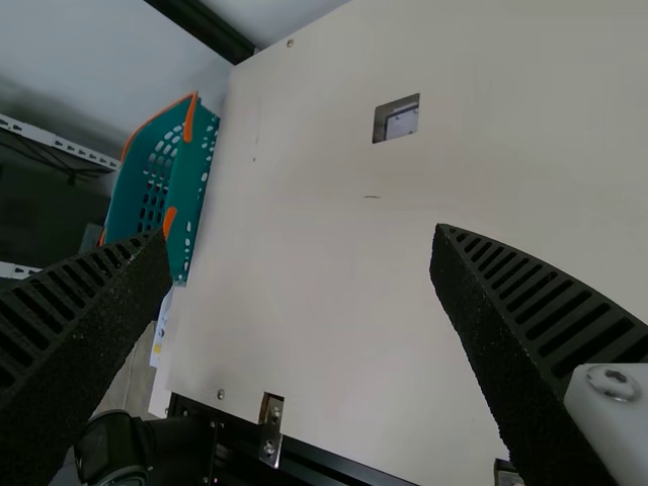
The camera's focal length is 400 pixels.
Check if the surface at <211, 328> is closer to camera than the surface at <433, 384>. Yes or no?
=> no
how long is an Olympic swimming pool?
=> 50 metres
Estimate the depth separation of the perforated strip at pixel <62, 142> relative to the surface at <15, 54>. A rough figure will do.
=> 19 cm
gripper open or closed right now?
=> open, jaws wide apart
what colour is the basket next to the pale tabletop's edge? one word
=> teal
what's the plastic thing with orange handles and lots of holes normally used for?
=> It's used for holding and carrying loose items.
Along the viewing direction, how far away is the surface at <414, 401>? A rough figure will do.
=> 37 cm
